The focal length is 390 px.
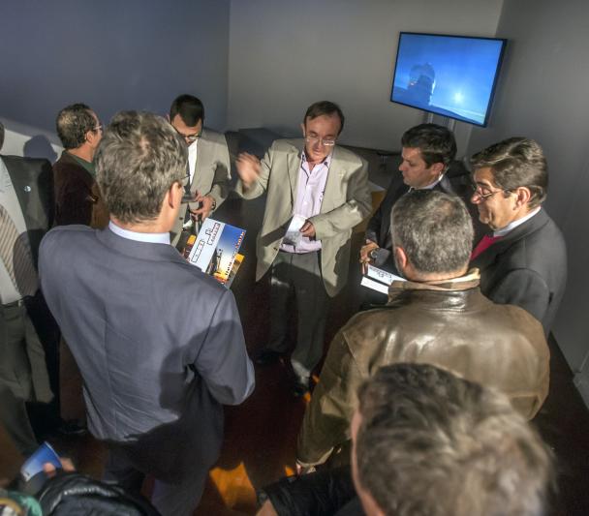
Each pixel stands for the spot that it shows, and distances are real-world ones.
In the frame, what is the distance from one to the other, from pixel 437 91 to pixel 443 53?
1.80ft

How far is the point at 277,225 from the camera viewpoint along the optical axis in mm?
2271

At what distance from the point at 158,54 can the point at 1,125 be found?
4.08 metres

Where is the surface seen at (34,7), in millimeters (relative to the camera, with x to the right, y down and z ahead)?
(-1983, -1913, 2979)

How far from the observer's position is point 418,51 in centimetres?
641

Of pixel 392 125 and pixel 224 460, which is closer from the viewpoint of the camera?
pixel 224 460

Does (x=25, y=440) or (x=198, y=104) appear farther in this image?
(x=198, y=104)

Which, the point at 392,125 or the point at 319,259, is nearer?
the point at 319,259

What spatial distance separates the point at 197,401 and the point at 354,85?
739 centimetres

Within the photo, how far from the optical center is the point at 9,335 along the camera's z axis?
165 cm

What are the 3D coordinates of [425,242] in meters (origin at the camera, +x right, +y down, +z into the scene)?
(0.36, -0.04, 1.08)

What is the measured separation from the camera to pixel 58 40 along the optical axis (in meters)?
3.30

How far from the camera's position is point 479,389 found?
60cm

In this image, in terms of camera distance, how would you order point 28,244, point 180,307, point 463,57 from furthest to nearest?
point 463,57 > point 28,244 > point 180,307

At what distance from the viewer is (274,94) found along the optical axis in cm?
779

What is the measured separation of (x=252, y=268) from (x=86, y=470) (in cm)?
215

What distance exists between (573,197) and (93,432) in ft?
11.4

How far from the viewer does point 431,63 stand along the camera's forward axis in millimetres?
6223

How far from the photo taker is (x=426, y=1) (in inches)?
255

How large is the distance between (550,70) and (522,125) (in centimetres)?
63

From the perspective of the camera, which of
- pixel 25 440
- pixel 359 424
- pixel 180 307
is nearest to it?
pixel 359 424

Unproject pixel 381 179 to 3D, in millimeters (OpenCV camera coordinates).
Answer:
(1435, -1299, 6465)

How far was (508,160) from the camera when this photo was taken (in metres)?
1.60
